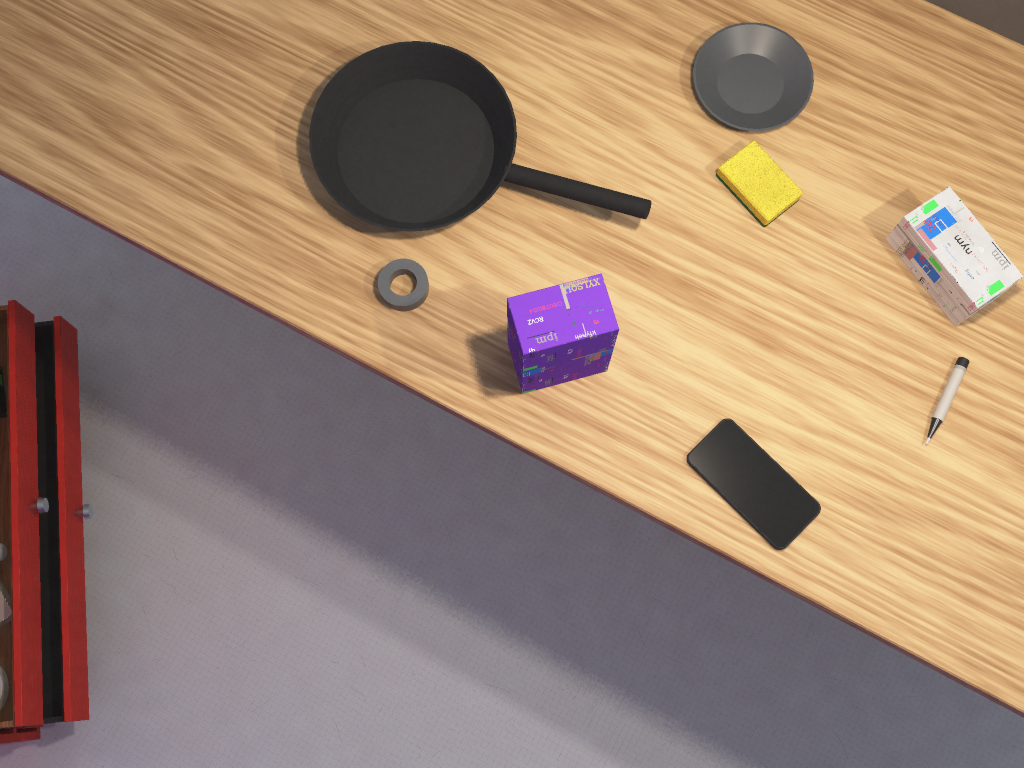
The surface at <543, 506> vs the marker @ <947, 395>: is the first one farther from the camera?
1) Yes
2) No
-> 1)
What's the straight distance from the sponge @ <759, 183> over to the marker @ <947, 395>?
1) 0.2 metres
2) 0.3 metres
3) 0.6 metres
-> 2)
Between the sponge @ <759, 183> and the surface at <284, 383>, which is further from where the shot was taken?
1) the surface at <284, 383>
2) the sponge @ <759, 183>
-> 1)
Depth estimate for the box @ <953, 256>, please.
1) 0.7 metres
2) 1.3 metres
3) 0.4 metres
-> 2)
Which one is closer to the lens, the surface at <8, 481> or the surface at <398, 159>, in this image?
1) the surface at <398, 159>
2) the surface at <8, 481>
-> 1)
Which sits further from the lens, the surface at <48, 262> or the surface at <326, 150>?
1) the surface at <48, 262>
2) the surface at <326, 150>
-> 1)
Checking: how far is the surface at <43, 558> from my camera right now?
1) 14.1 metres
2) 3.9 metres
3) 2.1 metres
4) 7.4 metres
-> 3)
